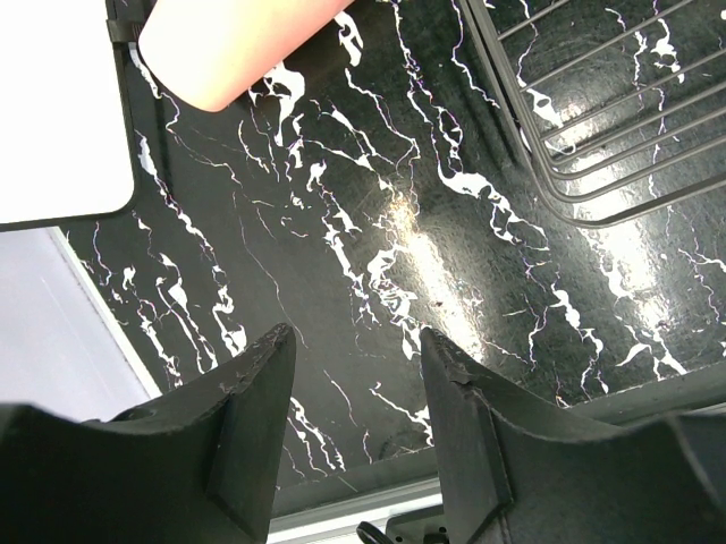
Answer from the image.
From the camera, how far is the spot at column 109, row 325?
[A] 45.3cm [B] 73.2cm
A

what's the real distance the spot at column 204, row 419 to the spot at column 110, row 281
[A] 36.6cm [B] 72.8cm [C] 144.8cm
A

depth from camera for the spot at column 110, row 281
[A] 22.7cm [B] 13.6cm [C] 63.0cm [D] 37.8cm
D

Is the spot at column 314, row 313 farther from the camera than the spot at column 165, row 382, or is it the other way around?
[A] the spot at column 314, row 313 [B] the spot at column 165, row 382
B

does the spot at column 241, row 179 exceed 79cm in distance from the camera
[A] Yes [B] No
B

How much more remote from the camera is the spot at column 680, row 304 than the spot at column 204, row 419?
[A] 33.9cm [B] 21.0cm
B

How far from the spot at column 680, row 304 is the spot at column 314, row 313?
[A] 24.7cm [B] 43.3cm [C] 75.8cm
A

